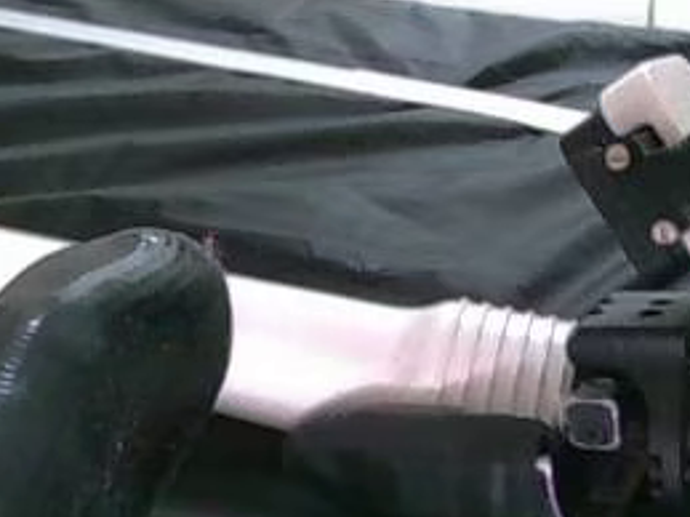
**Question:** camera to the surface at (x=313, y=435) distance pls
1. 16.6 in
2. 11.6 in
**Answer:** 2

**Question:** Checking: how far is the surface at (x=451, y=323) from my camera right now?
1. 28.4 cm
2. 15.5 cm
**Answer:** 1

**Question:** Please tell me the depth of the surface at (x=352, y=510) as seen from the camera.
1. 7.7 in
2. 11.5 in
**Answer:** 2

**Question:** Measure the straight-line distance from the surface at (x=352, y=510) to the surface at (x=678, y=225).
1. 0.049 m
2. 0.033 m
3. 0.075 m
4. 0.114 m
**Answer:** 4

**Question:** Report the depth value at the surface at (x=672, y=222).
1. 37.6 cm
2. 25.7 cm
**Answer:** 2

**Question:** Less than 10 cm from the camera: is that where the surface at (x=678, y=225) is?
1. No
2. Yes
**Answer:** 1

